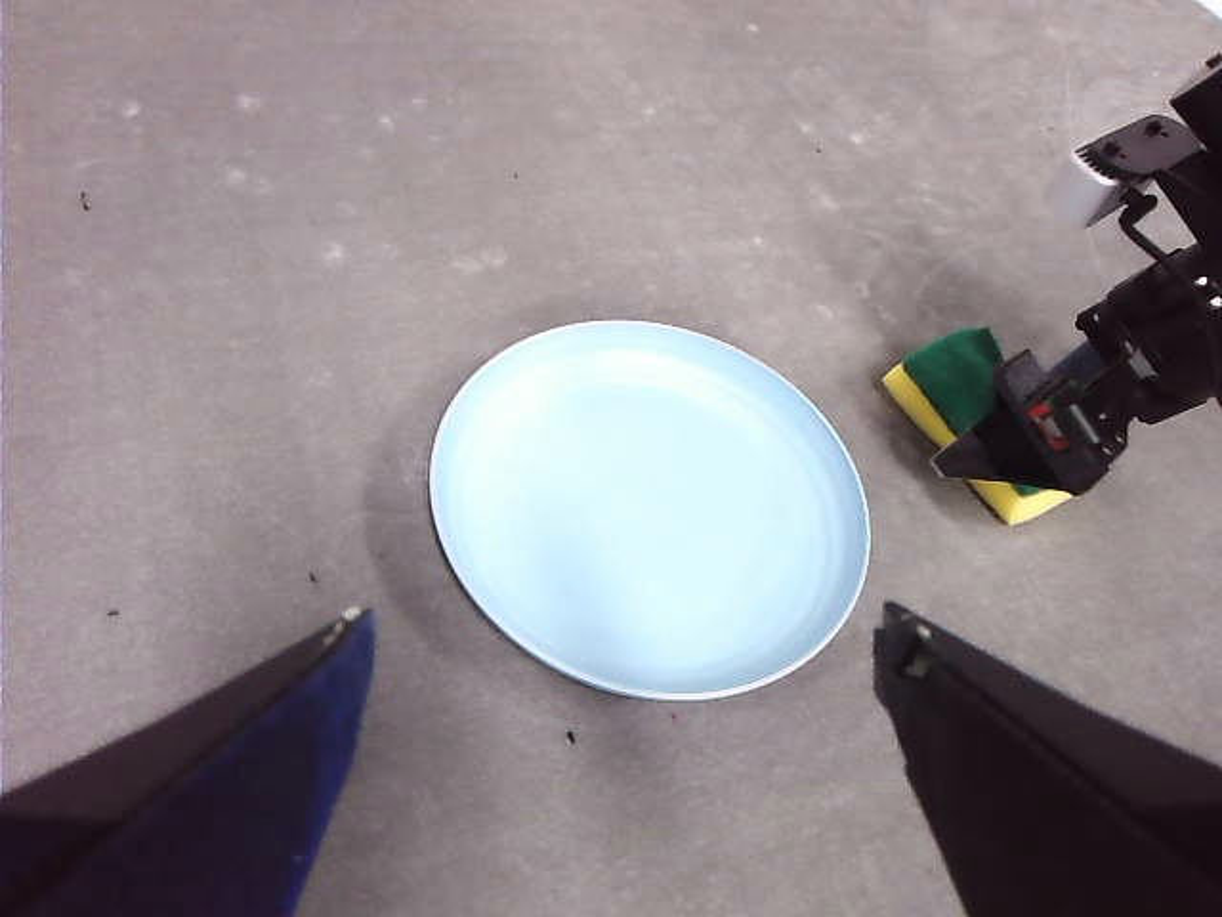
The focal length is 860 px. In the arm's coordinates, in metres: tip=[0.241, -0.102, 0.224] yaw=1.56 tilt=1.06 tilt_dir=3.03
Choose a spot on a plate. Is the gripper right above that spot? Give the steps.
Plate: pixel (650, 501)
Going straight down, the gripper lands: below the image
Offset right in the image ≈ 0.048 m
Offset up in the image ≈ 0.185 m
Image right, in the arm's axes = (cos(yaw), sin(yaw)) = (cos(1.56), sin(1.56)) = (0.011, 1.000)
Image up, in the arm's axes = (-sin(yaw), cos(yaw)) = (-1.000, 0.011)
Move = offset right × image right + offset up × image up = 0.048 × (0.011, 1.000) + 0.185 × (-1.000, 0.011) = (-0.184, 0.050) m
Target = tip + move = (0.241, -0.102) + (-0.184, 0.050) = (0.057, -0.052) m
Distance to move = √((-0.184)² + 0.050²) = 0.191 m
Lined up (within 0.02 m)? 0.191 ≥ 0.02, so no
